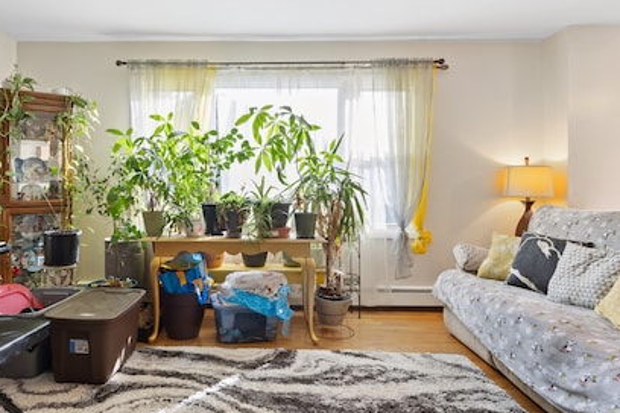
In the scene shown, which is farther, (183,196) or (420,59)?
(420,59)

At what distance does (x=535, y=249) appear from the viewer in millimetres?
2706

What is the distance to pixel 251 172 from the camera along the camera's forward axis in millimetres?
3589

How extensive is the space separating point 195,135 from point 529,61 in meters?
2.85

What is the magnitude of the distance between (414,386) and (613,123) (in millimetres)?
2618

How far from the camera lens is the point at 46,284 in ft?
10.3

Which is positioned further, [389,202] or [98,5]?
[389,202]

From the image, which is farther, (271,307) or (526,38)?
(526,38)

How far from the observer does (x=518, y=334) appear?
2095 millimetres

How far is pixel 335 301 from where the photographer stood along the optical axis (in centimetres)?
309

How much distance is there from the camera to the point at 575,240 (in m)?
2.67

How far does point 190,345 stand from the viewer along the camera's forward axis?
9.31 ft

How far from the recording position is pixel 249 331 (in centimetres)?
290

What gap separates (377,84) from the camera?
3.53 m

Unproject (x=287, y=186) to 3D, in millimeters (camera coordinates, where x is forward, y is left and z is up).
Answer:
(3187, 163, 161)

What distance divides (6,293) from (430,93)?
10.7ft

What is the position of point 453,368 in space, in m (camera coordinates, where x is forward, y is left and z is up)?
(2.51, -0.81, -0.90)

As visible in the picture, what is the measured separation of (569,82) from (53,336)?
3.82 m

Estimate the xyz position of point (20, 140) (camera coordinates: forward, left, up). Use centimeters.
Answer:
(305, 206, 48)

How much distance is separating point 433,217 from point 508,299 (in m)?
1.38

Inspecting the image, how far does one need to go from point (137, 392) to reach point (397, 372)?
1347mm
